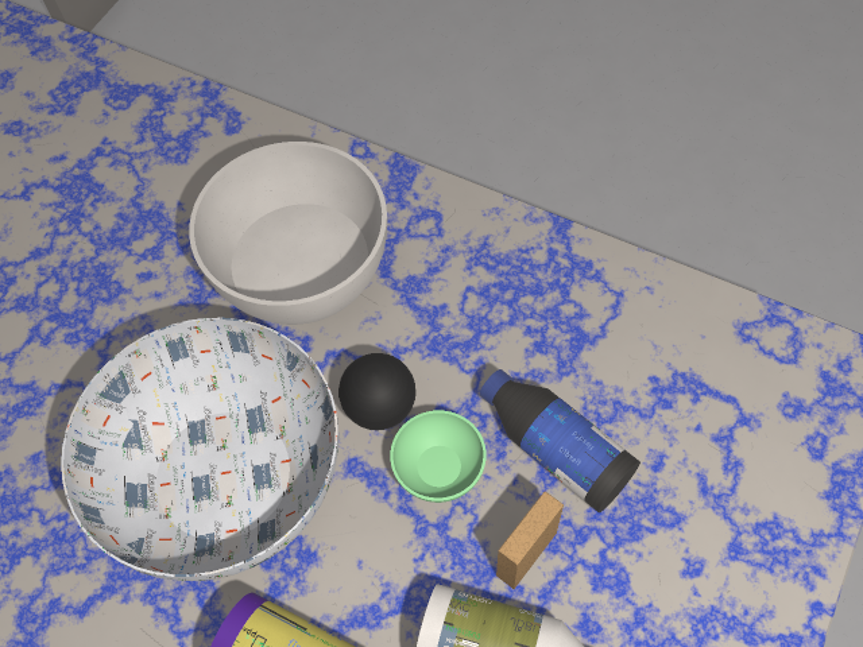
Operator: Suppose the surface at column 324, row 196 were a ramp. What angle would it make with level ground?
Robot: 64°.
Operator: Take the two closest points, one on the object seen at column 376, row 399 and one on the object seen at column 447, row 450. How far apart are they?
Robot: 0.5 centimetres.
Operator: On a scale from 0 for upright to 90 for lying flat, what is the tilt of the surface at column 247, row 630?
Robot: 80°.
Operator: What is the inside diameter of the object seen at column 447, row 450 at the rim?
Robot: 7.5 centimetres.
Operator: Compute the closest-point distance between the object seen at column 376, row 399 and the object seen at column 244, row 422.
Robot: 1.7 centimetres.
